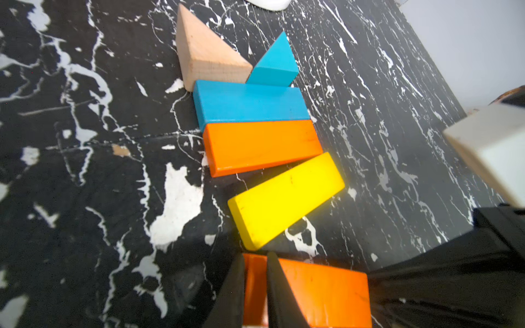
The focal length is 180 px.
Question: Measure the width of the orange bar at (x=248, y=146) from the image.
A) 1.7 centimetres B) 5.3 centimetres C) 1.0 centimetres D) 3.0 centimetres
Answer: D

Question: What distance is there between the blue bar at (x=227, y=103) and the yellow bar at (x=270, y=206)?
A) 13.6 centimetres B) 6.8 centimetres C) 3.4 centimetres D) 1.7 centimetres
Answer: B

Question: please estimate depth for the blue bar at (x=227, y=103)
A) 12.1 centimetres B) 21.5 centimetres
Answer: A

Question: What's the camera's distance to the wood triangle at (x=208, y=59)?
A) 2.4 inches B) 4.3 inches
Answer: B

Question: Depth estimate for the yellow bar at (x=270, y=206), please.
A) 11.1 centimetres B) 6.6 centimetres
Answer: A

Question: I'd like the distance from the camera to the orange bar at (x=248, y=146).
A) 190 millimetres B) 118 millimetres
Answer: B

